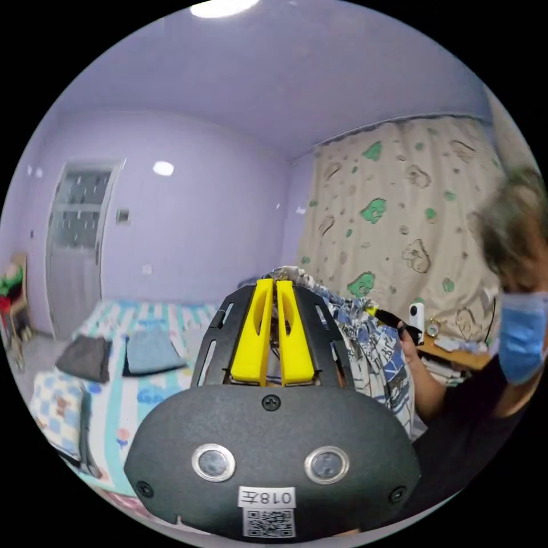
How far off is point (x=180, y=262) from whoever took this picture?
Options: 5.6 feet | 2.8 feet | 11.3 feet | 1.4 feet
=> 5.6 feet
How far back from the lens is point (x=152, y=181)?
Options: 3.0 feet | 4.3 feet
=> 4.3 feet
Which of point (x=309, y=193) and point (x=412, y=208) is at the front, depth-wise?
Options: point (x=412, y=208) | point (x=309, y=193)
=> point (x=412, y=208)
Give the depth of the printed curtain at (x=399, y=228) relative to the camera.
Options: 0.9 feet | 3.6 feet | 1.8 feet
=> 3.6 feet
